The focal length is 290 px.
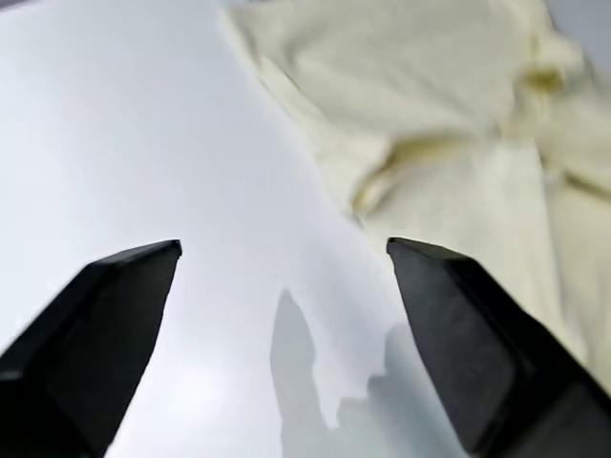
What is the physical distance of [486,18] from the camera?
0.913 feet

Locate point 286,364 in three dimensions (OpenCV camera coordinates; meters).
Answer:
(-0.010, 0.063, 0.149)

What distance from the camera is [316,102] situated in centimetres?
23.3

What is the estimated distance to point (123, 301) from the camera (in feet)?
0.221

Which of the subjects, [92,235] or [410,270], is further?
[92,235]

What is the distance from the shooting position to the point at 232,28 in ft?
0.952

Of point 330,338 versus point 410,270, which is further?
point 330,338

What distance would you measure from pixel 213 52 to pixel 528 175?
28.2 cm

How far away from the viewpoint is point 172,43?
0.284 meters

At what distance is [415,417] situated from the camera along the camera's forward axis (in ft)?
0.446

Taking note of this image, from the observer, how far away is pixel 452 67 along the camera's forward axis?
0.802 feet

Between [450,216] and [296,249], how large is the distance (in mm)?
99

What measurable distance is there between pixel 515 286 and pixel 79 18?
1.602 ft

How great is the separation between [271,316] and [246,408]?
46 millimetres

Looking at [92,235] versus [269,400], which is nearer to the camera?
[269,400]

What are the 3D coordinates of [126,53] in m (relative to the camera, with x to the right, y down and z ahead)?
(-0.174, -0.183, 0.280)

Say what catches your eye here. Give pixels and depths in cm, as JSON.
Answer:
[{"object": "T-shirt", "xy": [459, 124], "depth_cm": 21.3}]

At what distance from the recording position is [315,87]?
0.242 meters
